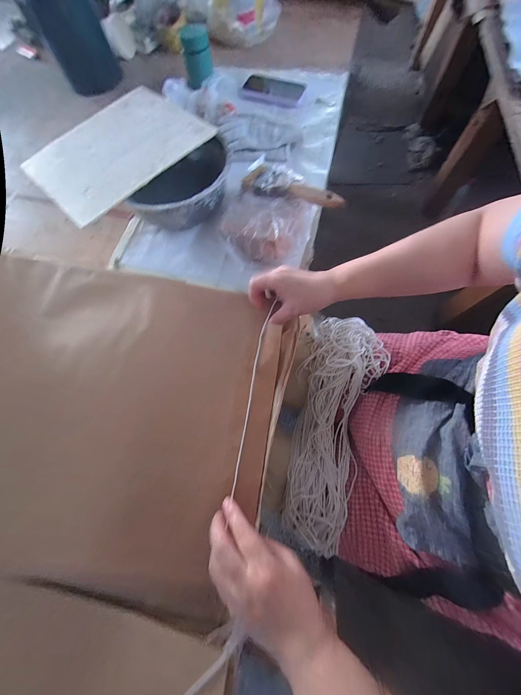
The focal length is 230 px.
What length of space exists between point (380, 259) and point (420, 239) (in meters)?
0.05

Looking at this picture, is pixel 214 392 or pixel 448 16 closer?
pixel 214 392

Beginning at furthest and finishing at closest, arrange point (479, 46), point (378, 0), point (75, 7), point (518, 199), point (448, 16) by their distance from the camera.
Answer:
point (448, 16) > point (479, 46) > point (378, 0) > point (75, 7) > point (518, 199)

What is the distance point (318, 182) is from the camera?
49.8cm

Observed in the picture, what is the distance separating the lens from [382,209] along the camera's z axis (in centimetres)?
128.4

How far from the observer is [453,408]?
0.875ft

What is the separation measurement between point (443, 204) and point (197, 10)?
4.006ft

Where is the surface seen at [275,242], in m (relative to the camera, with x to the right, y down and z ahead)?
(0.023, -0.160, 0.354)

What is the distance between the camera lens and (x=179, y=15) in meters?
0.65

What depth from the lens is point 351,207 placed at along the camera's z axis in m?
1.33

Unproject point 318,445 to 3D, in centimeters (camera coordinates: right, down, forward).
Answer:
(9.5, 16.2, 38.3)

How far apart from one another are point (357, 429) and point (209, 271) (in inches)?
14.27

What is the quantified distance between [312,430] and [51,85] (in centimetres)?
103.0

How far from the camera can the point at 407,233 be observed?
128.3 centimetres

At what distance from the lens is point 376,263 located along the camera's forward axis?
300 millimetres

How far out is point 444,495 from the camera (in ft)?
0.80

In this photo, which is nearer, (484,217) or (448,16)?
(484,217)

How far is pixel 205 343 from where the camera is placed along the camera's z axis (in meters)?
0.33

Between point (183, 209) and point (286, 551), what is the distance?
1.580 feet

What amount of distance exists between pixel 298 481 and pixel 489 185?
4.916 ft

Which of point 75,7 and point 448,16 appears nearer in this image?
point 75,7

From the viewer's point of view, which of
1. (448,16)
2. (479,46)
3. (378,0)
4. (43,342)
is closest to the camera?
(43,342)

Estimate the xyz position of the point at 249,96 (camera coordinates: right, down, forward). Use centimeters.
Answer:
(-2.8, -60.5, 56.0)
